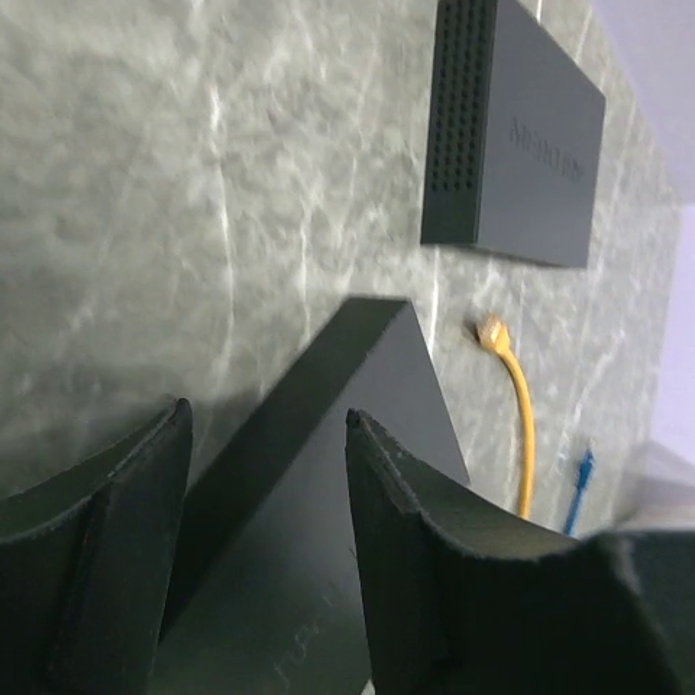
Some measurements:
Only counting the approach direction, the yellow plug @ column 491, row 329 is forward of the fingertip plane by 11.5 cm.
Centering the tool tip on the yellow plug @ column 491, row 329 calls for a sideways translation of 10.9 cm to the right.
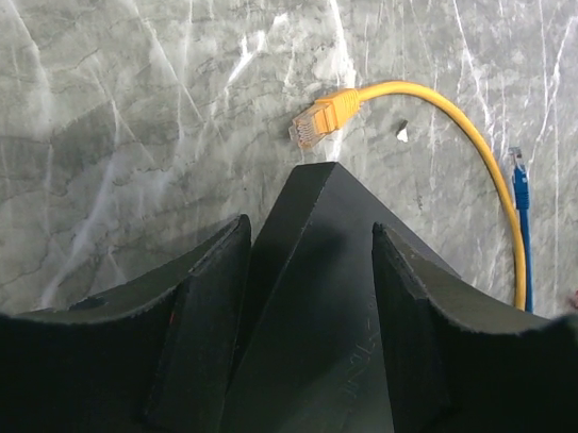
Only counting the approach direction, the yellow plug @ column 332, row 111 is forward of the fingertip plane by 4.9 cm.
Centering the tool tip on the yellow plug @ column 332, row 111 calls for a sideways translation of 0.7 cm to the right.
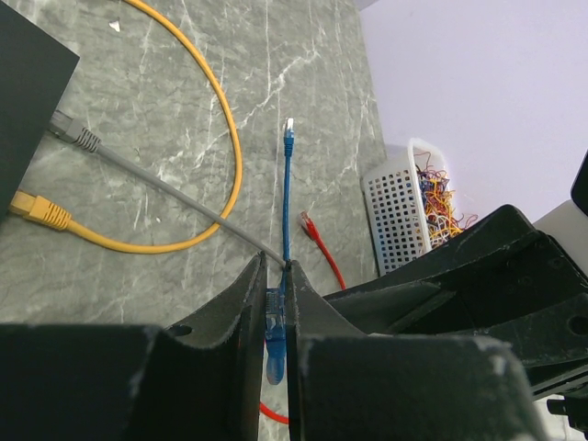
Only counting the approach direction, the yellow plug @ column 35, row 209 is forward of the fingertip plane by 5.3 cm.
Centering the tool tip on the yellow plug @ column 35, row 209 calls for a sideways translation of 14.2 cm to the left.
